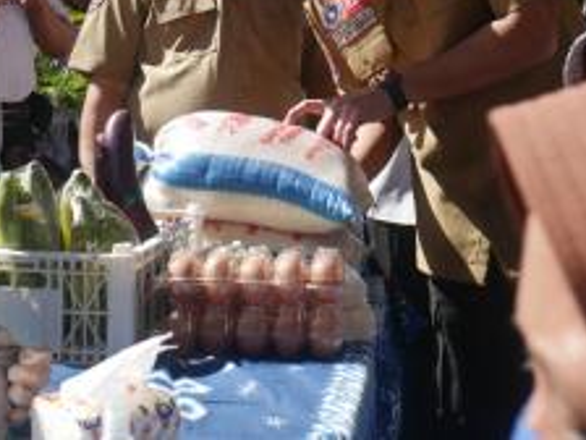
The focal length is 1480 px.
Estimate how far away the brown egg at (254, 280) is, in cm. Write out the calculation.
Edge pixels: (256, 250), (251, 304)
True size ≈ 9.2 cm
Size in the image = √((256 − 251)² + (304 − 250)²) = 54 px
Depth = focal length × true size / size in the image = 1480 × 9.2 / 54 = 252.1 cm
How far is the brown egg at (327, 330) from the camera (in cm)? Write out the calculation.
Edge pixels: (325, 303), (325, 357)
True size ≈ 8.9 cm
Size in the image = 357 − 303 = 54 px
Depth = focal length × true size / size in the image = 1480 × 8.9 / 54 = 243.9 cm
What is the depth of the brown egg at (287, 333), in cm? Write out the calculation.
Edge pixels: (289, 303), (289, 357)
True size ≈ 9.0 cm
Size in the image = 357 − 303 = 54 px
Depth = focal length × true size / size in the image = 1480 × 9.0 / 54 = 246.7 cm
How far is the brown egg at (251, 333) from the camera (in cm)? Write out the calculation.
Edge pixels: (253, 305), (253, 356)
True size ≈ 8.5 cm
Size in the image = 356 − 305 = 51 px
Depth = focal length × true size / size in the image = 1480 × 8.5 / 51 = 246.7 cm
